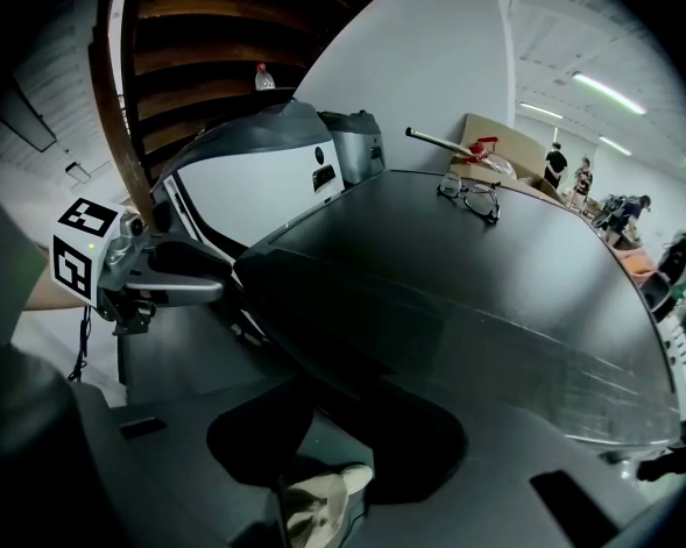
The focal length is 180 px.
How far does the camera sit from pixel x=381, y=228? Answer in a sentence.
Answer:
The depth of pixel x=381, y=228 is 188 mm.
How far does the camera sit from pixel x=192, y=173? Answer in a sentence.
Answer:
The depth of pixel x=192, y=173 is 317 mm.
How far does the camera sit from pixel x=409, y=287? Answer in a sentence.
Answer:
The depth of pixel x=409, y=287 is 128 mm.
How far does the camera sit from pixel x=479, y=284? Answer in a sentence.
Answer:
The depth of pixel x=479, y=284 is 138 mm.
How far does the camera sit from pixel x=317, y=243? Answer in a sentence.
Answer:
The depth of pixel x=317, y=243 is 180 mm.
